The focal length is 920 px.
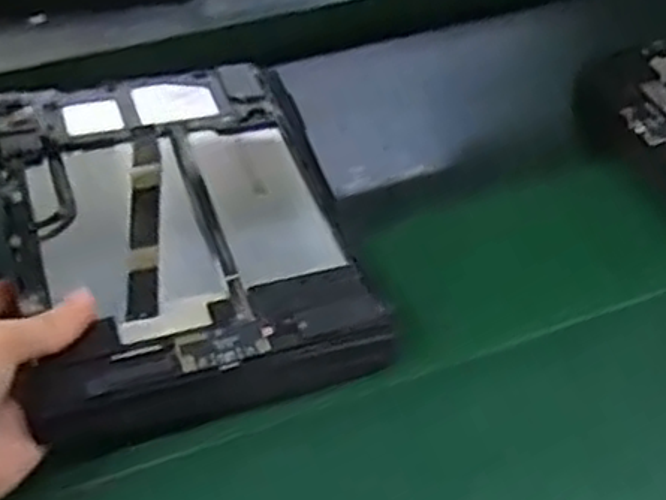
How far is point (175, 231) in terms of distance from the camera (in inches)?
19.07

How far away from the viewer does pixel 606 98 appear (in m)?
0.547

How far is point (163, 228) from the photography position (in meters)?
0.488

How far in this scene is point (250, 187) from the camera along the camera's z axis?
51.1cm

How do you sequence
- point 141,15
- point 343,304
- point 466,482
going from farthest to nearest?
point 141,15, point 343,304, point 466,482

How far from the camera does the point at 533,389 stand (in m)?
0.408

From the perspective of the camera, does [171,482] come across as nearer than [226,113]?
Yes

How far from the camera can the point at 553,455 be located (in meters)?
0.386

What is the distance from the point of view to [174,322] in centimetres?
43.7

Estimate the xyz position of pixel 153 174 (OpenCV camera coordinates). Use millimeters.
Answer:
(-91, -39, 521)

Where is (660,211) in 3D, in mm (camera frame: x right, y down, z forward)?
(172, -21, 469)

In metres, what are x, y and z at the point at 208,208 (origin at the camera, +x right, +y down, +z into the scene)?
(-0.060, -0.020, 0.494)

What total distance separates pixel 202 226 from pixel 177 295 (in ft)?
0.156

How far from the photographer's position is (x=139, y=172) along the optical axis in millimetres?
519

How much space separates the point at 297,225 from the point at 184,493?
0.476 ft

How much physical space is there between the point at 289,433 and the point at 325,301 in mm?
63

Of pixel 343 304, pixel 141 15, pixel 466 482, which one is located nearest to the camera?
pixel 466 482

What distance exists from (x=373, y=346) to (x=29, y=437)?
0.480 feet

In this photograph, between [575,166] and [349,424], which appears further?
[575,166]

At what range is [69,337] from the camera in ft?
1.371

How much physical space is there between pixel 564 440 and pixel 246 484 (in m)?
0.139

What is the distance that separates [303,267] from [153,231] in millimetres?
80
